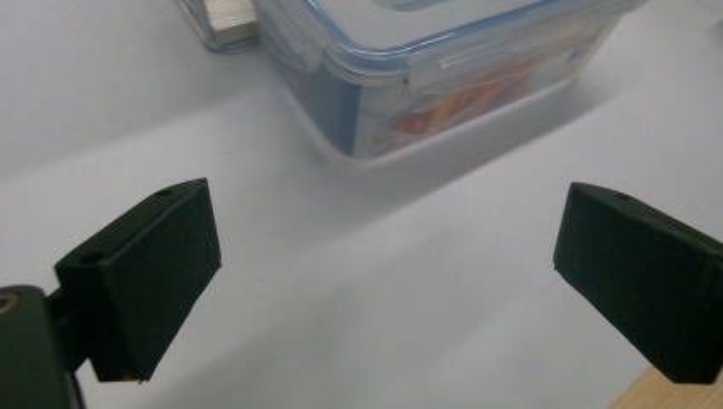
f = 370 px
The depth at the spot at (96, 297) is 6 cm.
The camera's distance to the spot at (664, 63) comes out to 26 cm.
The camera's distance to the spot at (355, 23) comes out to 13 cm.
The image puts the spot at (147, 29) at a depth of 23 cm.
The image puts the spot at (556, 103) at a depth of 23 cm.
Measured from the camera, the spot at (430, 201) is 18 cm away.
